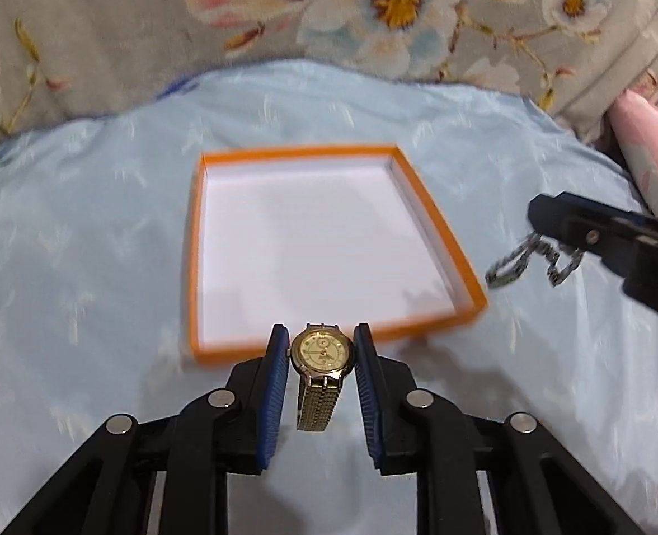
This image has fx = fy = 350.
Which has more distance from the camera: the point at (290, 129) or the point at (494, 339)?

The point at (290, 129)

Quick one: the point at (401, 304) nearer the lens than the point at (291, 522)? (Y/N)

N

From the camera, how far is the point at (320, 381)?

4.4 in

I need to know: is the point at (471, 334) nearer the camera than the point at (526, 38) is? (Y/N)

Y

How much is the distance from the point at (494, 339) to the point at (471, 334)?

0.8 in

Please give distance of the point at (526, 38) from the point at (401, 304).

18.5 in

